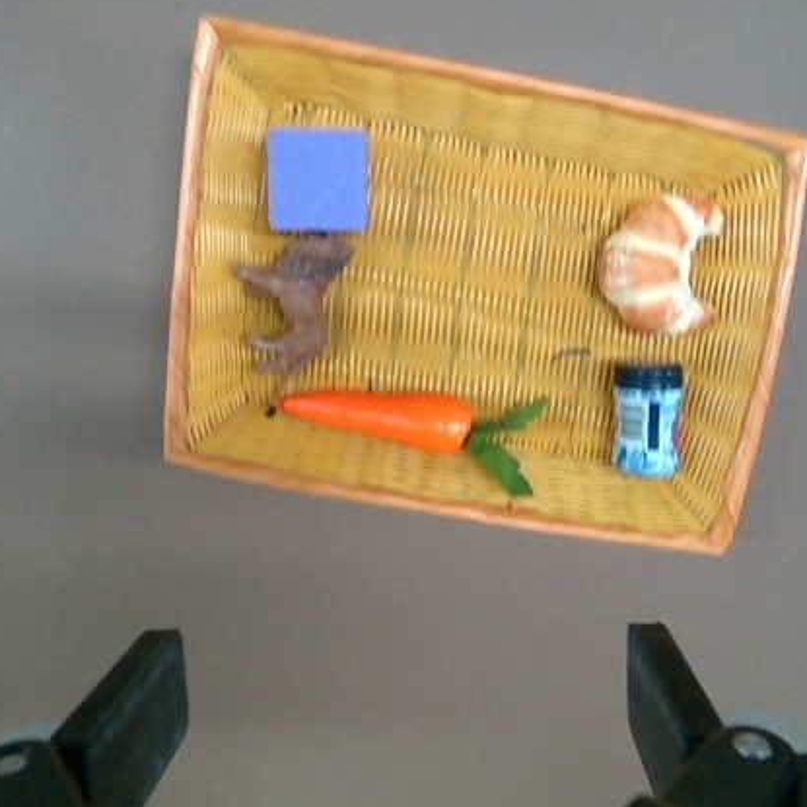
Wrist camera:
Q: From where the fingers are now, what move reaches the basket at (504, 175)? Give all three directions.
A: right by 46 mm, up by 148 mm and forward by 385 mm
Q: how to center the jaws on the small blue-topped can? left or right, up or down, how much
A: right by 143 mm and up by 0 mm
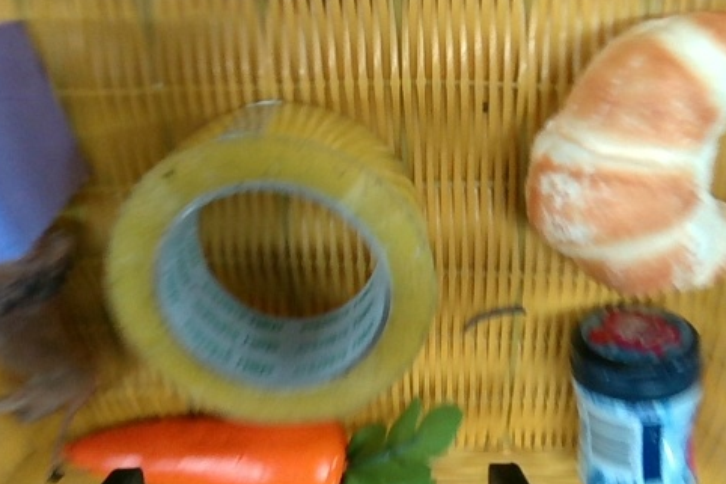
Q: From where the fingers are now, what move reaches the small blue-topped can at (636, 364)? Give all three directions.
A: right by 117 mm, up by 15 mm and forward by 56 mm
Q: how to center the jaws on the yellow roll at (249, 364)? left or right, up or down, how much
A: left by 30 mm and up by 14 mm
